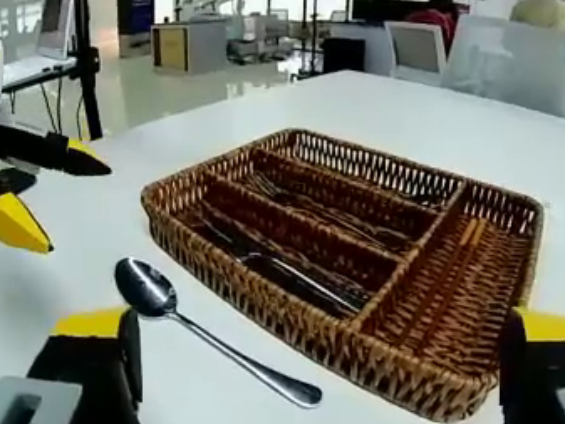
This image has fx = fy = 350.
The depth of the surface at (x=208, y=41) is 4441 mm.
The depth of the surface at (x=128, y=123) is 2870 mm.
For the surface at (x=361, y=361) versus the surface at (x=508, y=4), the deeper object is the surface at (x=508, y=4).
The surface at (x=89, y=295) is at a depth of 290 mm.
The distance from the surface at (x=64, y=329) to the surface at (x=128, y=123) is 3171 mm.
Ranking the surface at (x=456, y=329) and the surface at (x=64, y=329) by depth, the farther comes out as the surface at (x=456, y=329).
